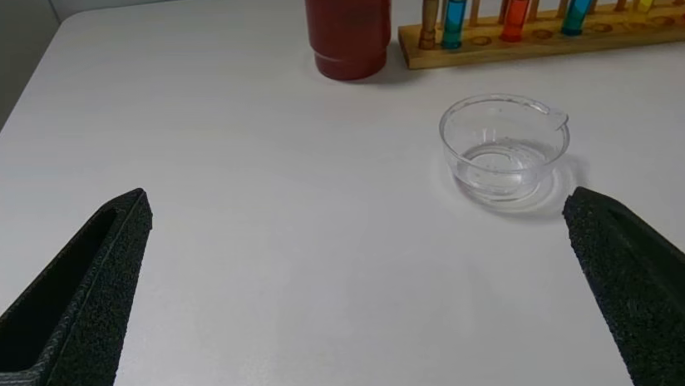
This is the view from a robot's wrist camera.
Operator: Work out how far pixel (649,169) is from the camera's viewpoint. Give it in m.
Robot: 0.399
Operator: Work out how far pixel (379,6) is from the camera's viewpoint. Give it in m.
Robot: 0.462
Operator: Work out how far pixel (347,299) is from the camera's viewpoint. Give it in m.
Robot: 0.333
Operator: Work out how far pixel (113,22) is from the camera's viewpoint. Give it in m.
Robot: 0.619
